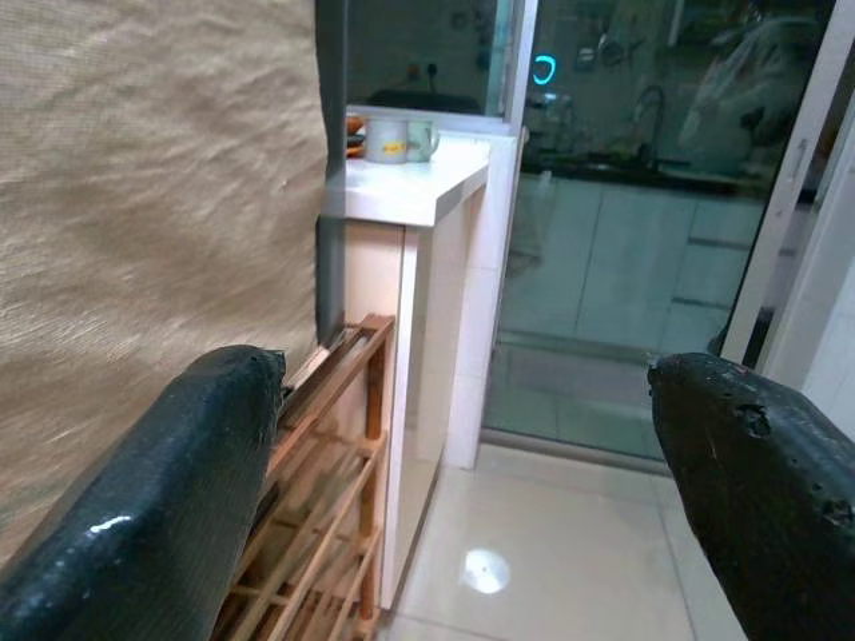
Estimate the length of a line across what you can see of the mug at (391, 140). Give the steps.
Real size ~ 7.3 cm
Edge pixels: (365, 140), (406, 140)
Size in the image = 406 - 365 = 41 px
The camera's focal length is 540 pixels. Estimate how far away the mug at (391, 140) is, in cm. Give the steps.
Distance = focal length * real size / size in the image = 540 * 7.3 / 41 = 96.1 cm
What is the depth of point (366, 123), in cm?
94.4
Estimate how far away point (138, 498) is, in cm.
5.8
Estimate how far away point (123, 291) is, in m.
0.260
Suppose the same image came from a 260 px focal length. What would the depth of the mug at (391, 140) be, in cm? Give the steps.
Distance = focal length * real size / size in the image = 260 * 7.3 / 41 = 46.3 cm
